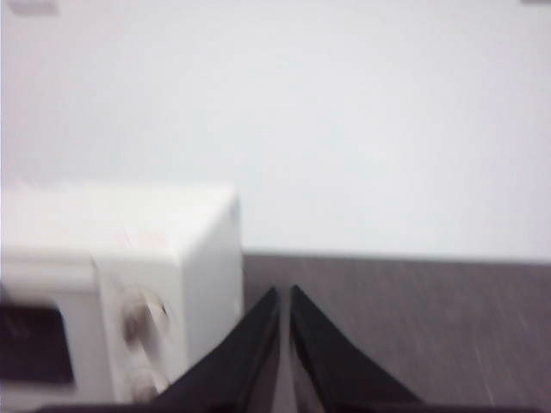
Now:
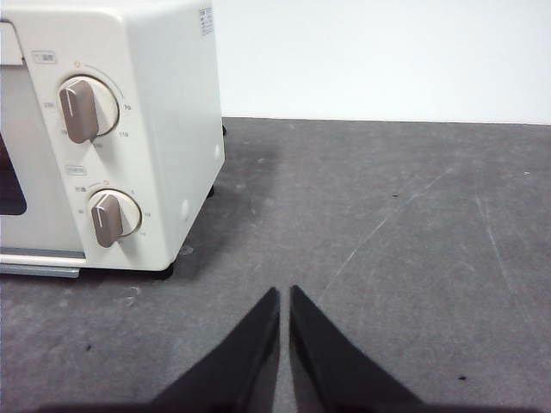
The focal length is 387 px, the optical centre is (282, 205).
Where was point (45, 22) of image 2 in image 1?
[119, 264]
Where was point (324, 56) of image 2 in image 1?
[331, 204]
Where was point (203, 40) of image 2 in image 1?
[233, 228]
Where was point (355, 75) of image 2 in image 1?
[359, 220]
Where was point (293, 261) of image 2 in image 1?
out of view
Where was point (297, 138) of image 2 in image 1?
[307, 278]
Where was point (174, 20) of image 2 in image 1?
[212, 234]
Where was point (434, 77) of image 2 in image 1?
[430, 223]
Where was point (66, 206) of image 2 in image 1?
[112, 391]
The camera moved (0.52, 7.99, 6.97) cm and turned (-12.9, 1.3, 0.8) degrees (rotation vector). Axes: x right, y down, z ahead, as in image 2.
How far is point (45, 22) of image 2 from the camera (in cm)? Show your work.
In image 1: (119, 264)
Lens distortion: small
Without the rotation = (119, 264) rotated by (12.9, -1.3, -0.8) degrees = (110, 179)
Shift in y = 179 - 22 = 157 px
Pixels from centre = 179 - 205 = -26 px
Depth = (focal length · move down - pixels from centre · move ahead) / shift = (387 · 7.99 - (-26) · 6.97) / 157 = (3092.13 - (-181.22)) / 157 = 3273.35 / 157 = 20.8 cm
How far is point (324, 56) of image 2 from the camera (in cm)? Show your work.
In image 1: (331, 204)
Lens distortion: small
Without the rotation = (331, 204) rotated by (12.9, -1.3, -0.8) degrees = (323, 115)
Shift in y = 115 - 56 = 59 px
Pixels from centre = 115 - 205 = -90 px
Depth = (focal length · move down - pixels from centre · move ahead) / shift = (387 · 7.99 - (-90) · 6.97) / 59 = (3092.13 - (-627.3)) / 59 = 3719.43 / 59 = 63.0 cm
